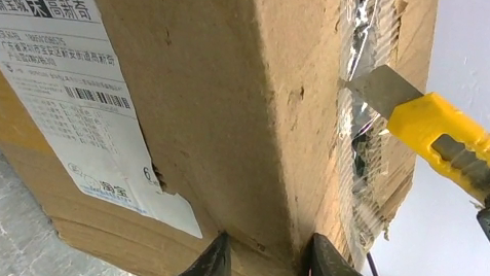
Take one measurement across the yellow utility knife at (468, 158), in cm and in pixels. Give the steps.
Real size ≈ 2.0 cm
Edges: (453, 180), (487, 133)
Size in pixels = √((487 − 453)² + (180 − 133)²) = 58 px
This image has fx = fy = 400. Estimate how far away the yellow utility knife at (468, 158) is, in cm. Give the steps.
Distance from the camera = focal length × real size ÷ size in pixels = 400 × 2.0 ÷ 58 = 13.8 cm
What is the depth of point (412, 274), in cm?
82.6
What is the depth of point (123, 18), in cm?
9.3
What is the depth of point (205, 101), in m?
0.10
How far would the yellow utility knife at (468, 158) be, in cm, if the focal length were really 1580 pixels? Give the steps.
Distance from the camera = focal length × real size ÷ size in pixels = 1580 × 2.0 ÷ 58 = 54.5 cm
